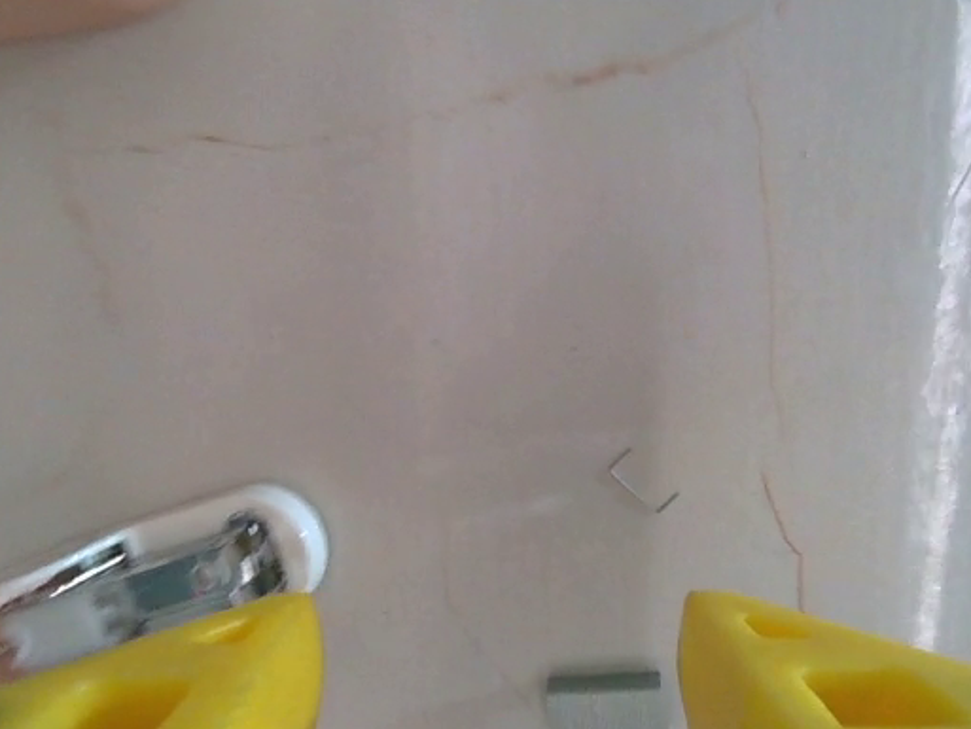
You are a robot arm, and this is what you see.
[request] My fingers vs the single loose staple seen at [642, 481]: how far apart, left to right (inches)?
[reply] Estimate: 1.1in to the right.
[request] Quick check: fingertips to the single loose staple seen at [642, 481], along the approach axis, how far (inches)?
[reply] Close to 1.9in.
